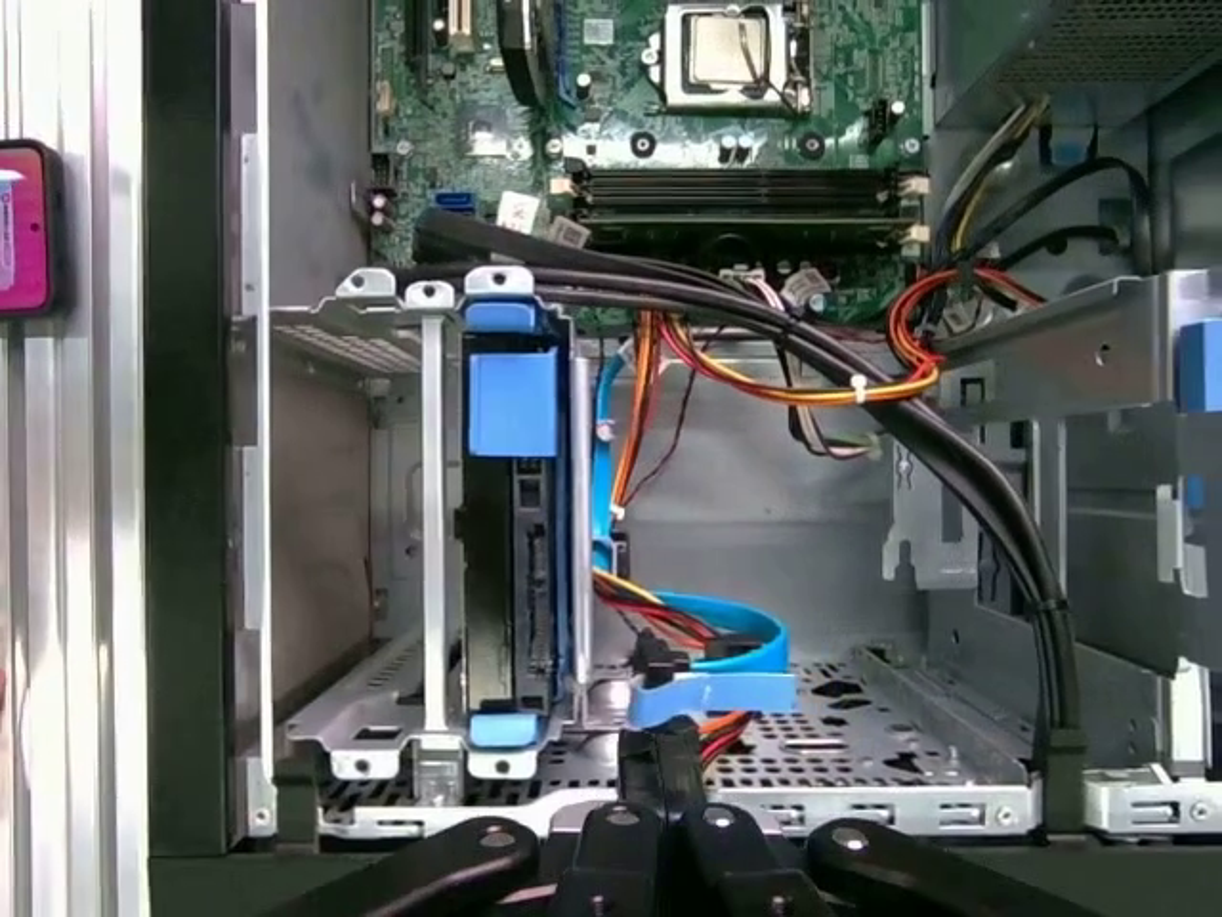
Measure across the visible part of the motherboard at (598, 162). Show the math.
Actual size ≈ 24.1 cm
Endpoints: (373, 162), (923, 162)
Size in pixels = 923 − 373 = 550 px
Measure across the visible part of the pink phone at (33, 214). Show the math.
Actual size ≈ 7.8 cm
Endpoints: (33, 142), (33, 316)
Size in pixels = 316 − 142 = 174 px
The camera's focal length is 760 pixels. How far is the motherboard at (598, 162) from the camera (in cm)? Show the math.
Depth = focal length × actual size / size in pixels = 760 × 24.1 / 550 = 33.3 cm
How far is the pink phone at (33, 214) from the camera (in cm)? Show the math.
Depth = focal length × actual size / size in pixels = 760 × 7.8 / 174 = 34.1 cm
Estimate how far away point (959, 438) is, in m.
0.238
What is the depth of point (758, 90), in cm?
32.6
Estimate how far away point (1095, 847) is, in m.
0.178
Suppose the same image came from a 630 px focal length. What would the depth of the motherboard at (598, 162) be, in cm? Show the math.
Depth = focal length × actual size / size in pixels = 630 × 24.1 / 550 = 27.6 cm
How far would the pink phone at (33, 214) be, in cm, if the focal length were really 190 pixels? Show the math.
Depth = focal length × actual size / size in pixels = 190 × 7.8 / 174 = 8.5 cm
